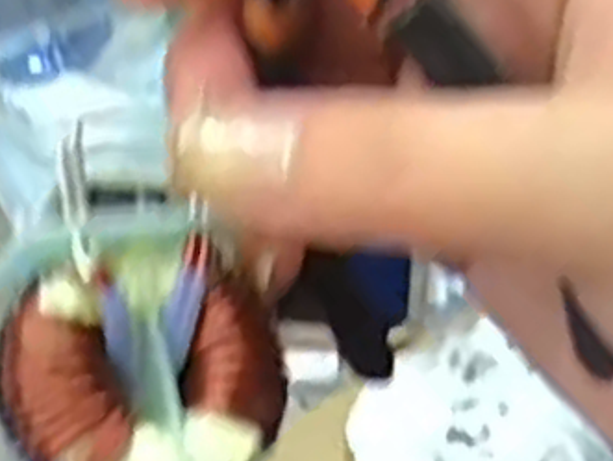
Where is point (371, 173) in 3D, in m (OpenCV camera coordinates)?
(0.008, -0.008, 0.162)

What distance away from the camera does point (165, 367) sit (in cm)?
17.2

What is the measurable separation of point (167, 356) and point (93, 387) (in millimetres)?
11

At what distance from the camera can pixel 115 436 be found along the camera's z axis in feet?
0.551

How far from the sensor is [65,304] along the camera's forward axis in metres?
0.169

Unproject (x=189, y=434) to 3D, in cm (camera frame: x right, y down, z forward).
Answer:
(-1.6, 2.8, 17.2)

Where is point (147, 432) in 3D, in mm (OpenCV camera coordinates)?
(-22, 28, 170)

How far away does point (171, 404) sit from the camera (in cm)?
17.1

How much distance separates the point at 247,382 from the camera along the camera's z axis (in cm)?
17.8

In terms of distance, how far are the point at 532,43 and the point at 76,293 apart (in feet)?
0.255

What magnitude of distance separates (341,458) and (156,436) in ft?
0.907

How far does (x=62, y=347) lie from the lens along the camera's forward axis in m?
0.167

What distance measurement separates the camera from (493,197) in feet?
0.520

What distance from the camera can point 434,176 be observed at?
0.524 feet

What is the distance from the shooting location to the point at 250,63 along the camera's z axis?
0.184 meters
